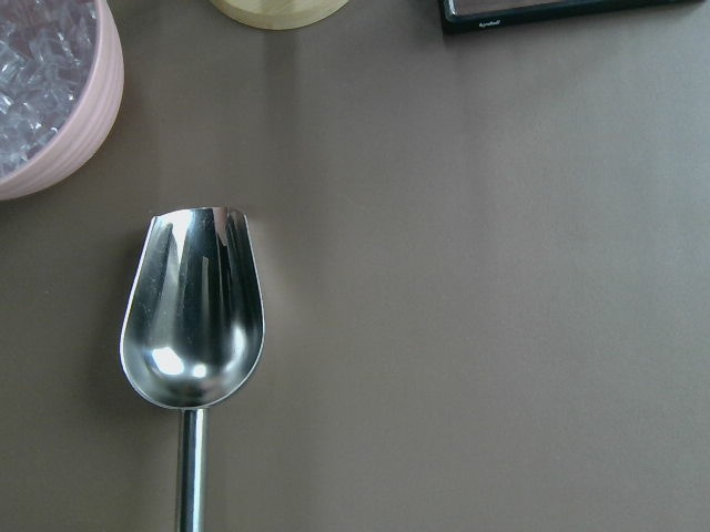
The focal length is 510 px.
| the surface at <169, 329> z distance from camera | 14.4 inches. |
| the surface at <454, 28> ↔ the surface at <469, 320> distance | 8.9 inches. |
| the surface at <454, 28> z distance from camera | 15.7 inches. |
